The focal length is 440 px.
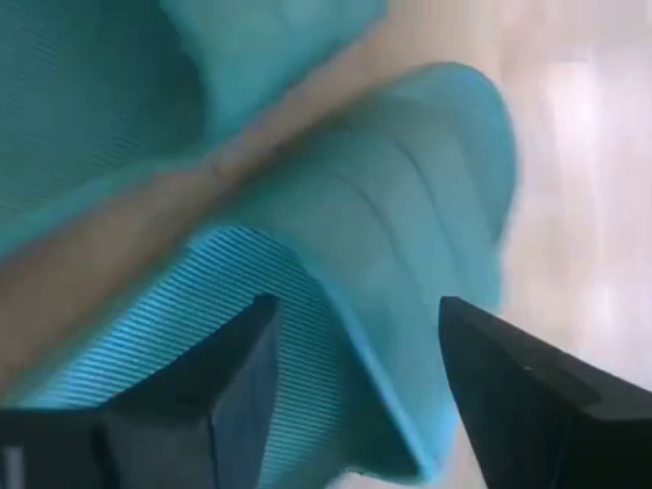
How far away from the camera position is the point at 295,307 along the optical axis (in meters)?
0.150

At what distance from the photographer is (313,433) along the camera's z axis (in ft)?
0.518

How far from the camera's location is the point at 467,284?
186 millimetres

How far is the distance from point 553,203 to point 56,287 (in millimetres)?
274

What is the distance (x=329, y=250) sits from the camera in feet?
0.434

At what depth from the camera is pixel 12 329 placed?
128 mm

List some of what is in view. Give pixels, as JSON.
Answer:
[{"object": "teal-green slide", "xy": [385, 313]}]

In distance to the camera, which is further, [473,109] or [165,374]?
[473,109]

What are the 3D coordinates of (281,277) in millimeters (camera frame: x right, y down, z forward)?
(-15, 11, 146)

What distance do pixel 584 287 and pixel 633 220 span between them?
0.269 feet

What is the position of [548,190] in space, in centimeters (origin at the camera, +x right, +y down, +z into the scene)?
(14.0, -3.4, 27.7)

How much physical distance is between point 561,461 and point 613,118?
13.04 inches

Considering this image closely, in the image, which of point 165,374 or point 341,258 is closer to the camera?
point 165,374

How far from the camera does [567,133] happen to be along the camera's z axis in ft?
0.939

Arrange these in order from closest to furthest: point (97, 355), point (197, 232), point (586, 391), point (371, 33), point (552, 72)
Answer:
point (586, 391) → point (97, 355) → point (197, 232) → point (371, 33) → point (552, 72)

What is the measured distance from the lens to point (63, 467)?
36 mm

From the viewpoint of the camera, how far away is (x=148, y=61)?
0.122 meters
